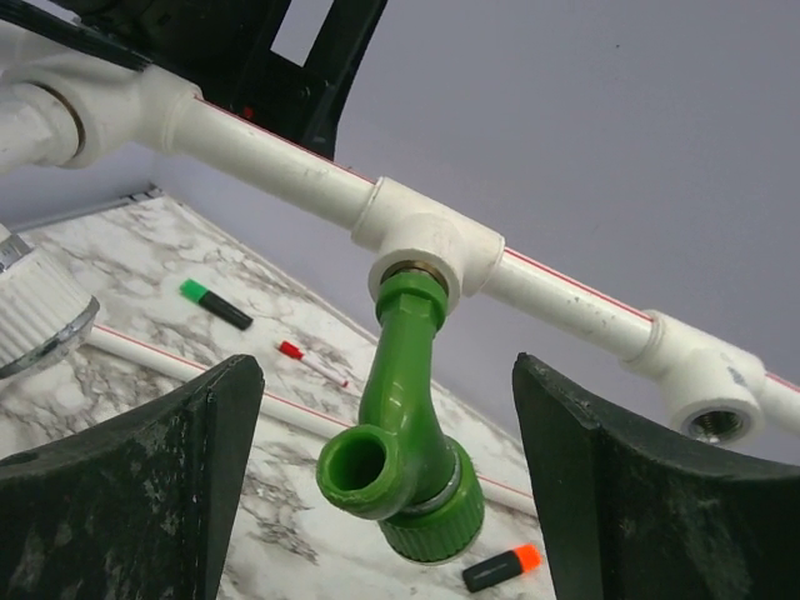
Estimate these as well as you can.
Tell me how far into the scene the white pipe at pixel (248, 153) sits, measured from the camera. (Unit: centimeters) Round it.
Roughly 21 centimeters from the viewpoint.
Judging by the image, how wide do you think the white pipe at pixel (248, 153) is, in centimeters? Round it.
Close to 2 centimeters.
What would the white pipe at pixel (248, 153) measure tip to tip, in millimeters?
Roughly 86 millimeters.
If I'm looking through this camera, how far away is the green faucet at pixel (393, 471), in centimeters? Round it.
About 12 centimeters.
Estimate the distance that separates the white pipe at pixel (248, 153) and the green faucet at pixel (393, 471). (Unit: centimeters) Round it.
~15 centimeters
